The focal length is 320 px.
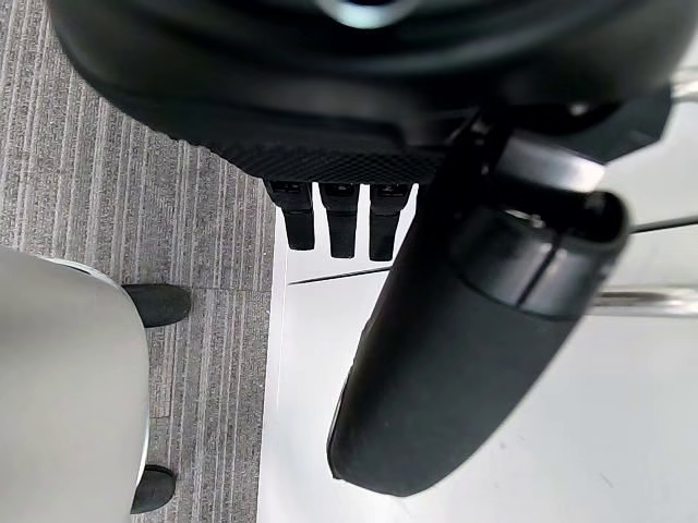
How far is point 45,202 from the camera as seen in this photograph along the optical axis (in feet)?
1.57

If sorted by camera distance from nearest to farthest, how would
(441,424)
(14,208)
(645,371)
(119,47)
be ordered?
(119,47) < (441,424) < (645,371) < (14,208)

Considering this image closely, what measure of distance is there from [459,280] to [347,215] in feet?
0.36

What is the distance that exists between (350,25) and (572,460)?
16.4 cm

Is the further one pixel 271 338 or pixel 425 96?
pixel 271 338

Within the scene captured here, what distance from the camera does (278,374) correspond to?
53.6 cm

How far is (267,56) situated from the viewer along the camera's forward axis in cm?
4.0

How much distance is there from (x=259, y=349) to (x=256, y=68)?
62.3cm

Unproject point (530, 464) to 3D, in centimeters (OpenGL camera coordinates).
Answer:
(7.5, -8.5, -14.7)

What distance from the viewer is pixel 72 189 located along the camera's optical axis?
1.622ft

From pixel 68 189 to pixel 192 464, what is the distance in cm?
48.7

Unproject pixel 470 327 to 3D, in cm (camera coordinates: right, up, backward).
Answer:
(1.6, -0.8, -4.9)

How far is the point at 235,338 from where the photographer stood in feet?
1.95

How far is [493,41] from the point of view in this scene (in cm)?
3.8

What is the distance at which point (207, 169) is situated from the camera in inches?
22.90

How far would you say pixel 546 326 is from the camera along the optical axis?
0.05 m

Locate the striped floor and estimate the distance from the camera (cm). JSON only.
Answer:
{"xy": [165, 208], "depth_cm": 55.0}

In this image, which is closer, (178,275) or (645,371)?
(645,371)
